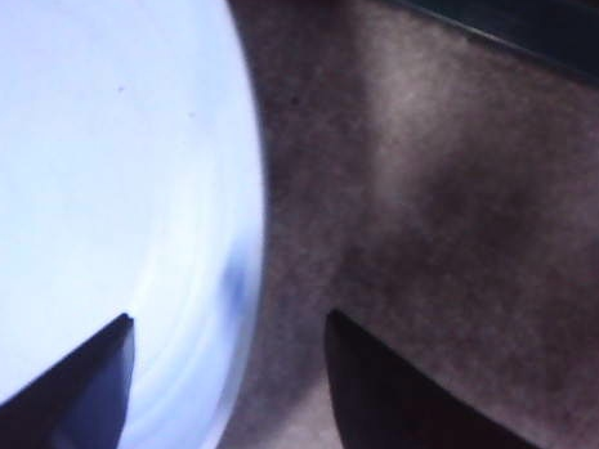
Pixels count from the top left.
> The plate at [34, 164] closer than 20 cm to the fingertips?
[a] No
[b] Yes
b
